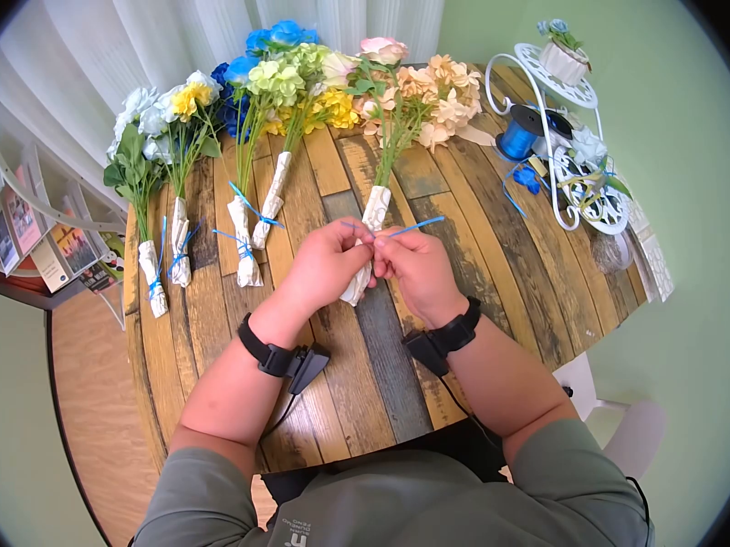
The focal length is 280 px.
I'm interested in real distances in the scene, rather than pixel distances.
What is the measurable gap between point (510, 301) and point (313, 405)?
1.137 feet

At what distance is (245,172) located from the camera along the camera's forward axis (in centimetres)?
44.4

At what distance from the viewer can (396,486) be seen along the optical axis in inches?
11.05

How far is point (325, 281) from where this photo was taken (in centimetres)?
30.0

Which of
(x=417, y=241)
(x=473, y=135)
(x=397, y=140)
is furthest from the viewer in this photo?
(x=473, y=135)

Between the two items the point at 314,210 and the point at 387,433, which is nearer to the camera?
the point at 387,433

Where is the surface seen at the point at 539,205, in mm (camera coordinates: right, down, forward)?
(350, -138, 472)

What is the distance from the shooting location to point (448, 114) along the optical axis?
1.422 ft

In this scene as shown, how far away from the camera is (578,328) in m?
0.40

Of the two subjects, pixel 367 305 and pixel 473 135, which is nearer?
pixel 367 305

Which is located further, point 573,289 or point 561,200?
point 561,200

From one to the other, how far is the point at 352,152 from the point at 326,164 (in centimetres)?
5.6

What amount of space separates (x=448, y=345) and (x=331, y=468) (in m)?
0.31

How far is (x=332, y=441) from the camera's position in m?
0.35

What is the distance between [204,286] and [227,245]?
0.08 meters

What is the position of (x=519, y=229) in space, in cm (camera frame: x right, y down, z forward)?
(28.3, -8.3, 45.6)

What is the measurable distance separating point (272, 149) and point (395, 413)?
0.53m

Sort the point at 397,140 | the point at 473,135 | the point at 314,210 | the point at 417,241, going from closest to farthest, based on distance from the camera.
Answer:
the point at 417,241, the point at 397,140, the point at 314,210, the point at 473,135

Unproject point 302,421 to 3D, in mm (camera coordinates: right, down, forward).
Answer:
(-89, 213, 359)

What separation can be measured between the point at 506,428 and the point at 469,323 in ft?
0.55

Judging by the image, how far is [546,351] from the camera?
0.39m

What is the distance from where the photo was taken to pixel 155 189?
0.47m

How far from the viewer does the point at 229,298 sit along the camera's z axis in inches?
16.25
